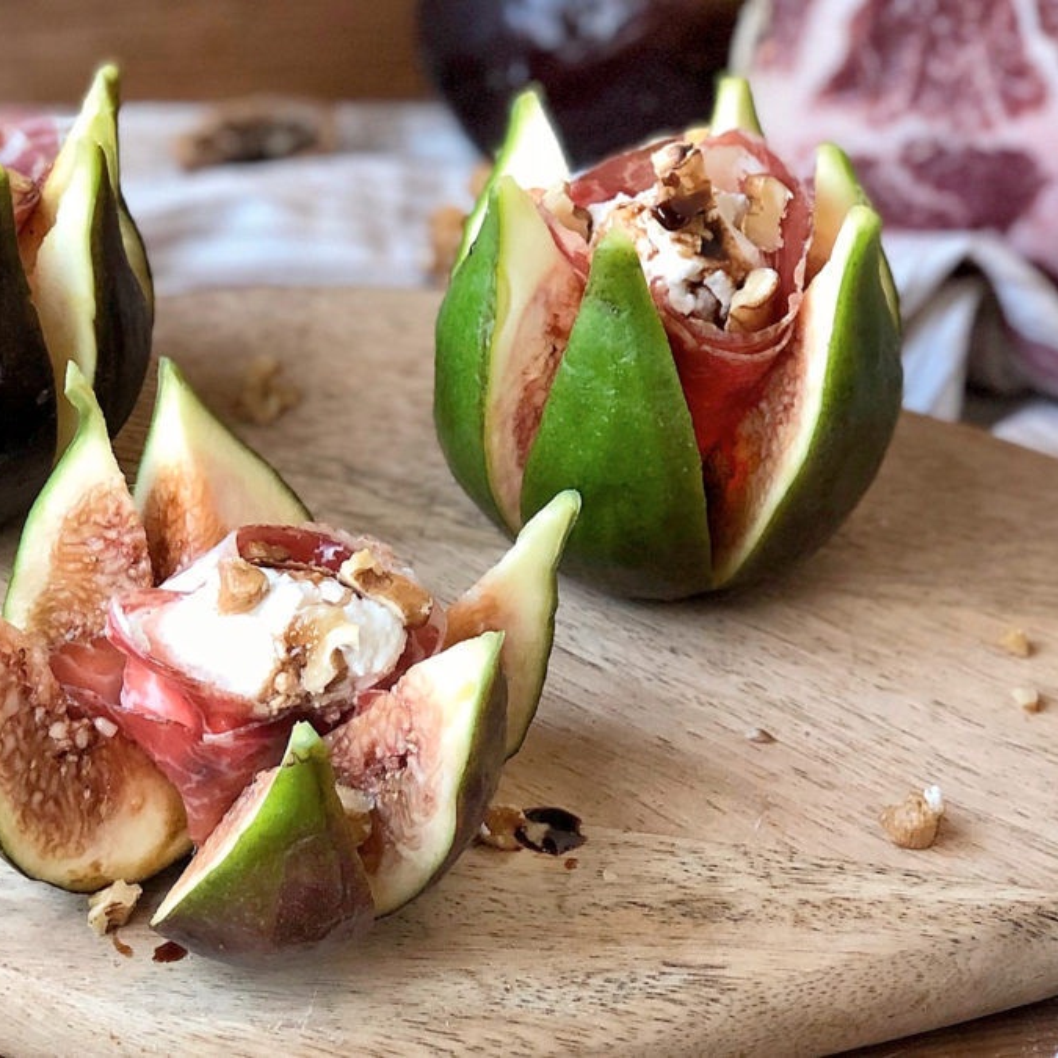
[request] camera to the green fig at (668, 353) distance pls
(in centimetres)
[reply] Around 26.5 cm.
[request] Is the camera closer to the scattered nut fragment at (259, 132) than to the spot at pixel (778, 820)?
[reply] no
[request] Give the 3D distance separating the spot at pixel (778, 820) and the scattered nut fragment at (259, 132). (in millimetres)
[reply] I get 201 mm.
